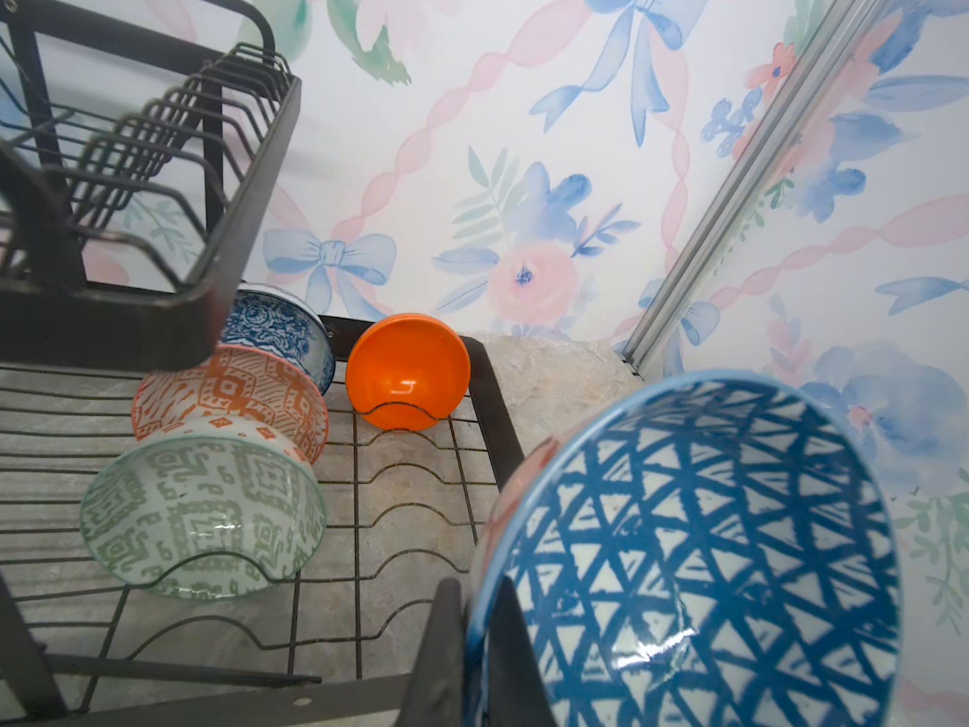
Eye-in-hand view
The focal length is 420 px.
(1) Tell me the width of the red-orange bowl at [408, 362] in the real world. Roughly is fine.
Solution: 0.11 meters
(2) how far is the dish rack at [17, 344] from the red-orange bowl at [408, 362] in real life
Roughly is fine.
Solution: 0.32 meters
